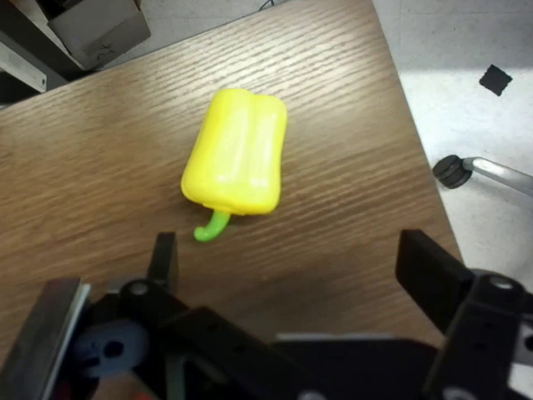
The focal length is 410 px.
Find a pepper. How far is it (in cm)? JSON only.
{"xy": [236, 153], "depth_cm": 19.4}
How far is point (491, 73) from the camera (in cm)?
92.9
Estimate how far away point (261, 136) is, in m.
0.198
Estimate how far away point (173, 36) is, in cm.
89.7
